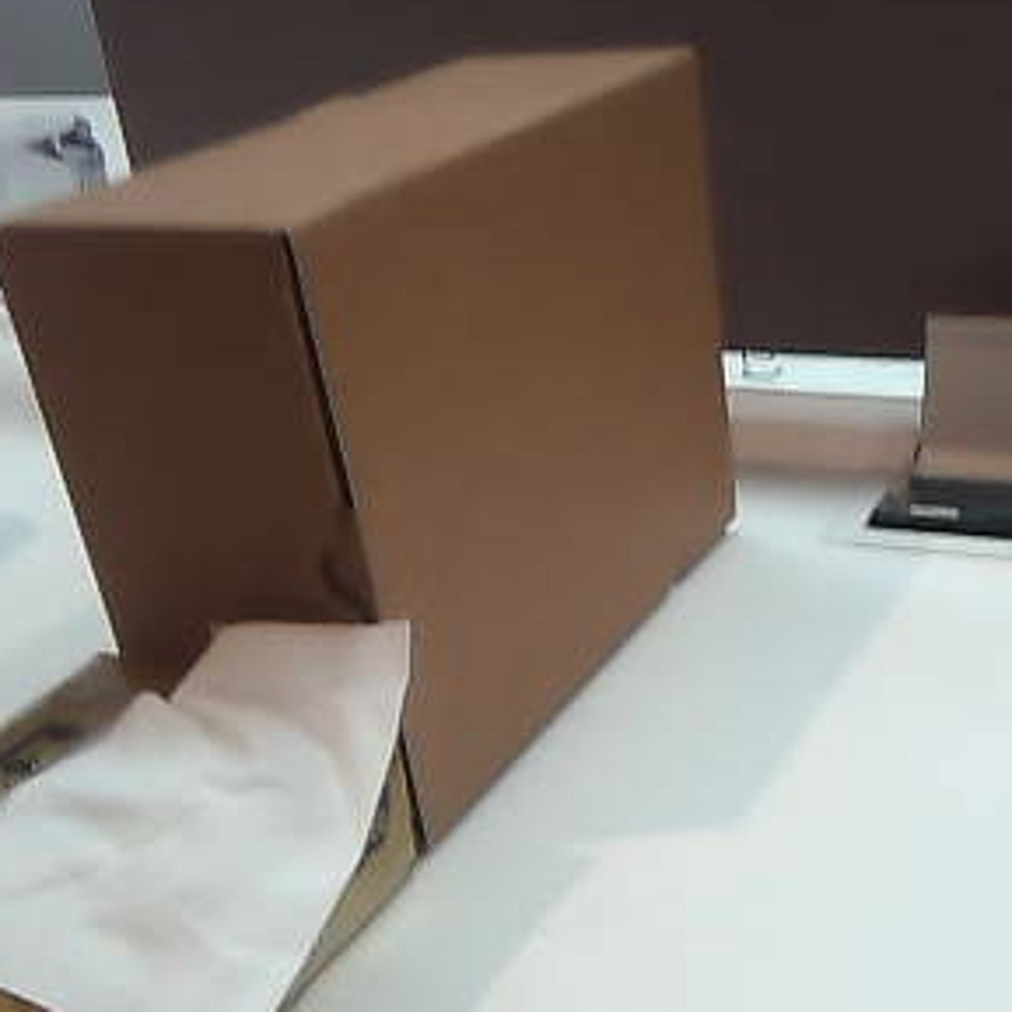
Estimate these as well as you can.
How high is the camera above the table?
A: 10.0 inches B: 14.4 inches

A: 10.0 inches

